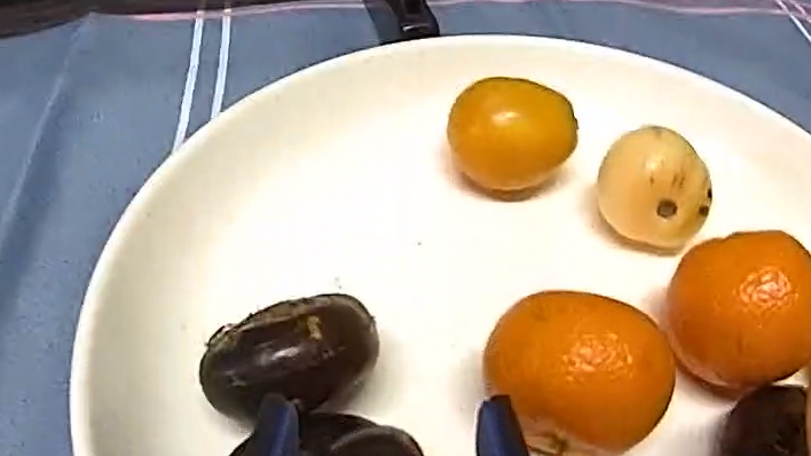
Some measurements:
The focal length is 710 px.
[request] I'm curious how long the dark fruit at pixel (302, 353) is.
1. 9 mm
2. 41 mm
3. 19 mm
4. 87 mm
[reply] 2. 41 mm
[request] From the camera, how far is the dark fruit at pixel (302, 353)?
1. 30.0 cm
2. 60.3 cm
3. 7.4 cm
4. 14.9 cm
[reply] 4. 14.9 cm
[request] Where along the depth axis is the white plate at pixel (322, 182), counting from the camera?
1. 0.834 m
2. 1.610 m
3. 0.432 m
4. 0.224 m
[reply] 4. 0.224 m
